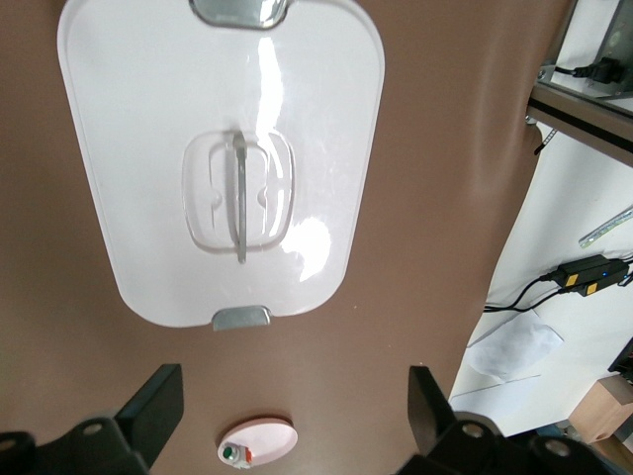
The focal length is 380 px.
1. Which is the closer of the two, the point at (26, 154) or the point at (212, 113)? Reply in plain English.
Comparing how far the point at (26, 154) and the point at (212, 113) are from the camera, the nearer is the point at (212, 113).
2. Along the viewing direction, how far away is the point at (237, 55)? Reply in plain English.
The point at (237, 55) is at a depth of 0.272 meters.
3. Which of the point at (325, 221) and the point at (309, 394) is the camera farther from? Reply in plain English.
Depth comparison of the point at (325, 221) and the point at (309, 394): the farther is the point at (309, 394).
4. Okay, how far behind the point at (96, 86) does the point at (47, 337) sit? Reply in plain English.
From the camera, the point at (47, 337) is more distant than the point at (96, 86) by 0.310 meters.
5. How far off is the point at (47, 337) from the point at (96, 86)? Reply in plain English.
The point at (47, 337) lies at a distance from the point at (96, 86) of about 0.474 meters.
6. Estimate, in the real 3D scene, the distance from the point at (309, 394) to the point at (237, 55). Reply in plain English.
The point at (237, 55) lies at a distance from the point at (309, 394) of about 0.741 meters.
